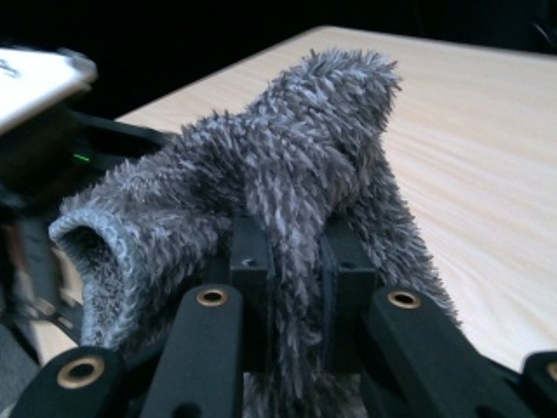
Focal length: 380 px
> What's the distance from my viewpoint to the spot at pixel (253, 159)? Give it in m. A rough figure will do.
roughly 0.08 m
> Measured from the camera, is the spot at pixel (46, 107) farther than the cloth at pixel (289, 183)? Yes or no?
yes
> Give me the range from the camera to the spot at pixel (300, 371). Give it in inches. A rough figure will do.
roughly 3 in
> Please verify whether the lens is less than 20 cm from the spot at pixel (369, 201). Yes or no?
yes
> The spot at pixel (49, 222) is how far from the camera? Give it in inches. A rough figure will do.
roughly 7 in
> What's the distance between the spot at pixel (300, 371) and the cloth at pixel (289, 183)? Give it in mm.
roughly 40 mm
